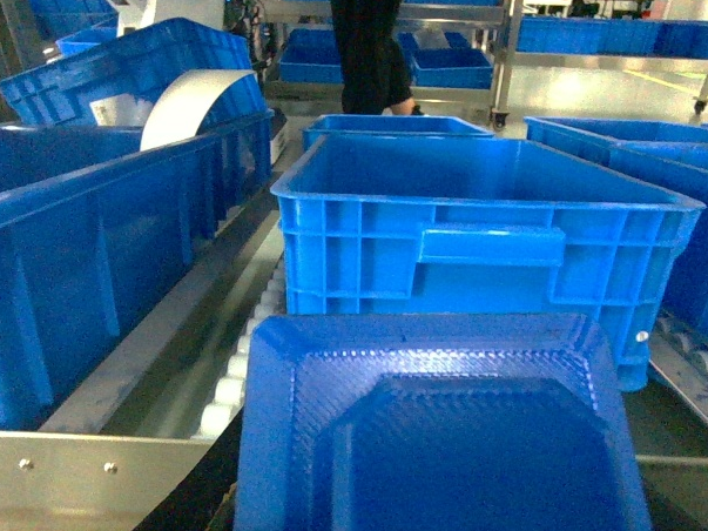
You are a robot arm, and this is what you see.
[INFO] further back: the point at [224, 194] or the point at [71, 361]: the point at [224, 194]
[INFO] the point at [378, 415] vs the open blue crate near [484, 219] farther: the open blue crate near [484, 219]
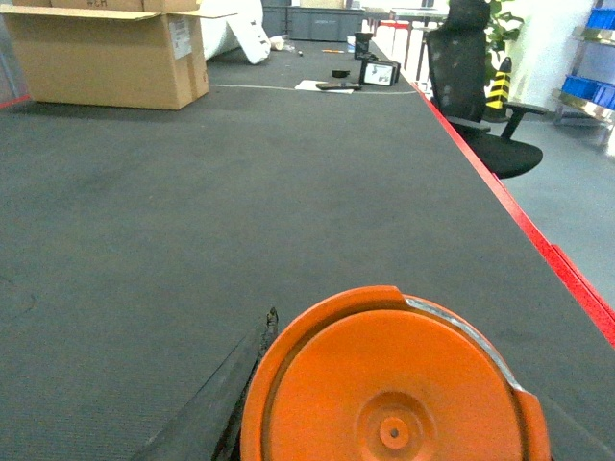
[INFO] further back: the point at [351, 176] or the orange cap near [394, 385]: the point at [351, 176]
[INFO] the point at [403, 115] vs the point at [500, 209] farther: the point at [403, 115]
